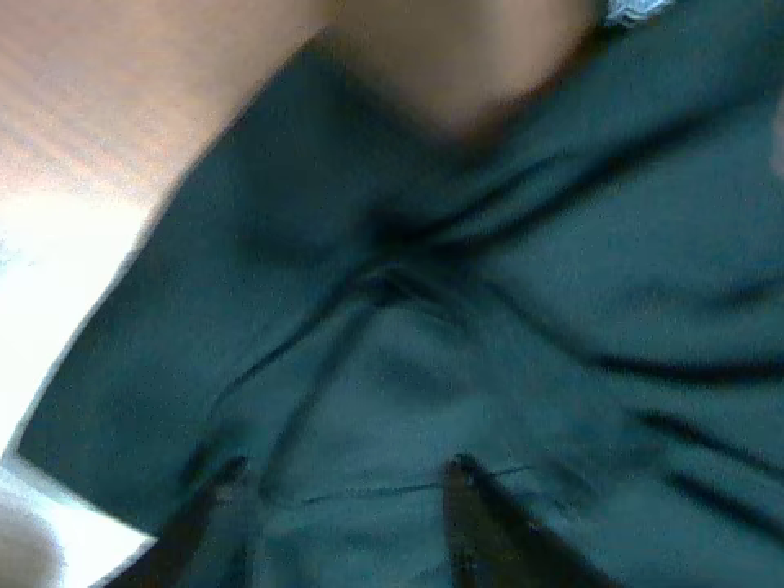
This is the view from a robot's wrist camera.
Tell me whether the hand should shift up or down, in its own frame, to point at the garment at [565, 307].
down
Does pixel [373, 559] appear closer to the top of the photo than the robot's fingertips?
no
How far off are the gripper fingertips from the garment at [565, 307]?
roughly 6.8 inches
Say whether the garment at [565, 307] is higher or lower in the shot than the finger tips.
higher
